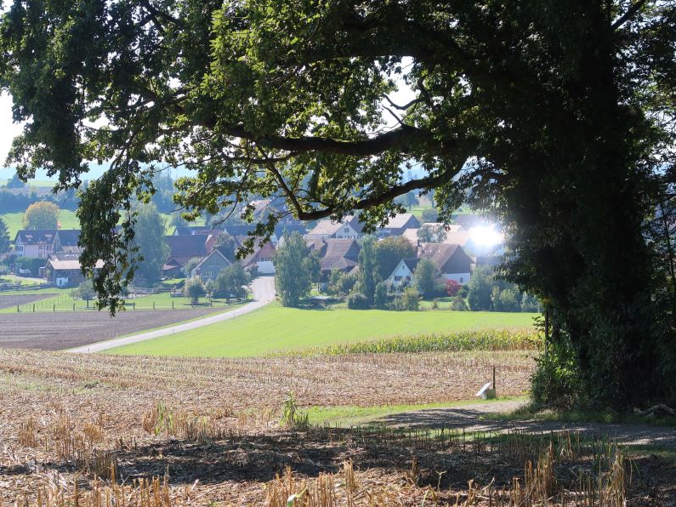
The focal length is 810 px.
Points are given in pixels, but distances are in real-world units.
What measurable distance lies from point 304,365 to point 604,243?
72.6 feet

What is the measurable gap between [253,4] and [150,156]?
5816 mm

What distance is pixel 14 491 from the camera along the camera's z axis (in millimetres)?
9227

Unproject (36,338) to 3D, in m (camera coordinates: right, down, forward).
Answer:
(-25.59, 7.26, 68.64)

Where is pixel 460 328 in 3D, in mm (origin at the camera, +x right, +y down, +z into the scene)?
(9331, 5739, 61939)

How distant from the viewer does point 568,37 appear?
14.5 meters

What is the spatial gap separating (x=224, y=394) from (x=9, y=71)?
39.0 ft

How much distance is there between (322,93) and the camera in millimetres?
18286

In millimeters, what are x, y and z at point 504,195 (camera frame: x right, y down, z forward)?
(3646, -1274, 17794)

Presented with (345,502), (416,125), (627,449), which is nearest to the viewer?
(345,502)

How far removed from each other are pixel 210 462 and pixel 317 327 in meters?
65.2

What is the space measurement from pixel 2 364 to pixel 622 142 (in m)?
25.2

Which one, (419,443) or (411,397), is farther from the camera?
(411,397)

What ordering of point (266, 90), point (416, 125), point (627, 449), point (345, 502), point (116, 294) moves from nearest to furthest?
point (345, 502)
point (627, 449)
point (266, 90)
point (116, 294)
point (416, 125)

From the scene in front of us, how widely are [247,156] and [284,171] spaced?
2.27m

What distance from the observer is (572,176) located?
15726 millimetres

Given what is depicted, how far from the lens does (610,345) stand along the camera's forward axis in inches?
646

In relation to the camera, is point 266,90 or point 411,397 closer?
point 266,90

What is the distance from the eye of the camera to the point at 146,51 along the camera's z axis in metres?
16.7

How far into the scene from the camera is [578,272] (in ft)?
58.9

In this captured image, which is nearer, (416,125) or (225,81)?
(225,81)

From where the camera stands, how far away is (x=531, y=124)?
51.4 ft

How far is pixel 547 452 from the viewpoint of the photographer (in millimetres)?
9061
